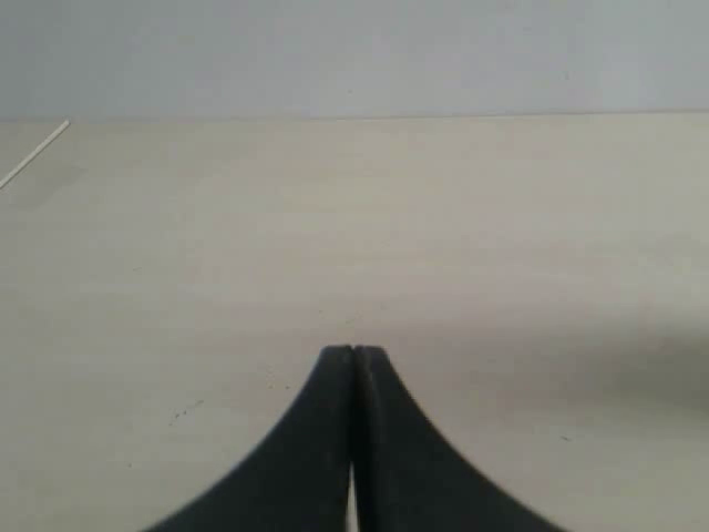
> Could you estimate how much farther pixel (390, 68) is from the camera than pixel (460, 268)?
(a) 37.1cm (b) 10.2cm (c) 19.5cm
c
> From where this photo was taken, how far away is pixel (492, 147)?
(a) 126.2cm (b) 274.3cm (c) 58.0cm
c
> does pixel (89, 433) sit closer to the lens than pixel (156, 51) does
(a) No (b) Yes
b
